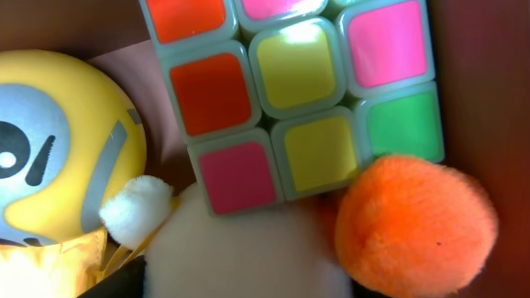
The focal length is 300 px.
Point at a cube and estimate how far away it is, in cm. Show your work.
Position in the image: (232, 160)
Edge pixels: (199, 183), (275, 163)
Size in pixels = √((275 − 199)² + (183 − 163)²) = 79 px
Real size ≈ 1.8 cm
Depth = focal length × real size / size in pixels = 300 × 1.8 / 79 = 6.8 cm
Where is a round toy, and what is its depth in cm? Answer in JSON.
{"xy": [53, 142], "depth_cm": 7.7}
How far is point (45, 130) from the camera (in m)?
0.077
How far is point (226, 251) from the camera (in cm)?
6.9
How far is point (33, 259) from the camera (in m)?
0.103
